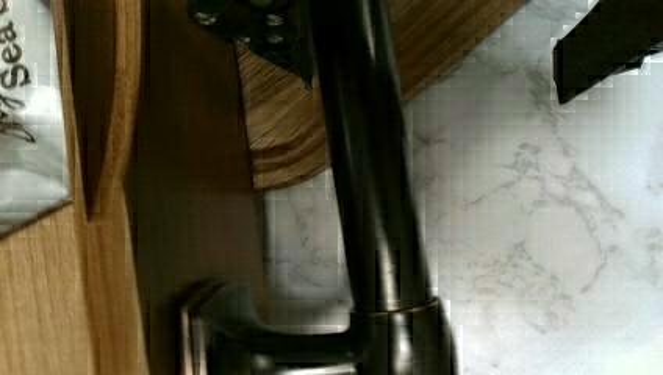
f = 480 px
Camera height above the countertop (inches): 8
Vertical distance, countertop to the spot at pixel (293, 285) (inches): 0
